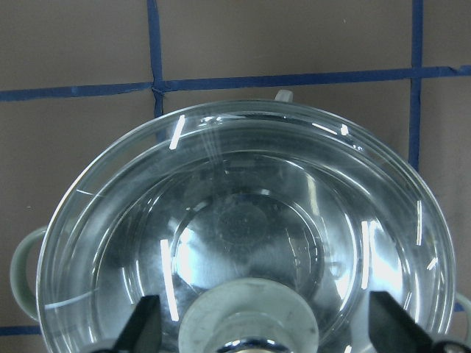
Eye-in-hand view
[INFO] tip-to-lid offset (inches; count right and up and forward as positive): [0, 0, 5]
